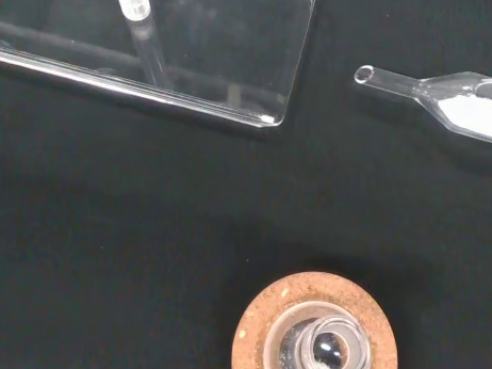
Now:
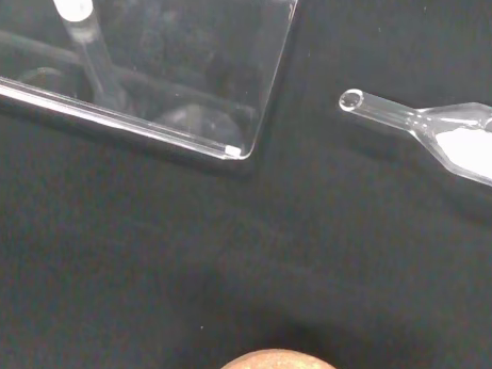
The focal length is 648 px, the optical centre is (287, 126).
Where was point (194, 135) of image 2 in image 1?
[234, 108]
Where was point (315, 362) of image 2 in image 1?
[339, 278]
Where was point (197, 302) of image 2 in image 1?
[242, 240]
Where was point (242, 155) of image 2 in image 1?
[275, 122]
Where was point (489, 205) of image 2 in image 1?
[484, 157]
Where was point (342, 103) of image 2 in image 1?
[356, 77]
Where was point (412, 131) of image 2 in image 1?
[416, 98]
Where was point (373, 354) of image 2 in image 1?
[388, 280]
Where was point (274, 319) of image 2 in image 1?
[305, 253]
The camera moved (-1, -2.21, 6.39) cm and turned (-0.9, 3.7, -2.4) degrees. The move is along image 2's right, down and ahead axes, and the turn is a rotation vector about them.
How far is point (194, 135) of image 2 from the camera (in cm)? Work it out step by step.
Same point in image 1: (234, 108)
Lens distortion: small
Corrected for the turn = (234, 108) rotated by (0.9, -3.7, 2.4) degrees = (193, 95)
Disparity in y = 95 - 135 = -40 px
Pixels from centre = 95 - 126 = -31 px
Depth = (focal length * move down - pixels from centre * move ahead) / disparity = (648 * (-2.21) - (-31) * 6.39) / (-40) = (-1432.08 - (-198.09)) / (-40) = -1233.99 / (-40) = 30.8 cm
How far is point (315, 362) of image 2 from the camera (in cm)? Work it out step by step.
Same point in image 1: (339, 278)
Lens distortion: small
Corrected for the turn = (339, 278) rotated by (0.9, -3.7, 2.4) degrees = (291, 268)
Disparity in y = 268 - 362 = -94 px
Pixels from centre = 268 - 126 = 142 px
Depth = (focal length * move down - pixels from centre * move ahead) / disparity = (648 * (-2.21) - 142 * 6.39) / (-94) = (-1432.08 - 907.38) / (-94) = -2339.46 / (-94) = 24.9 cm
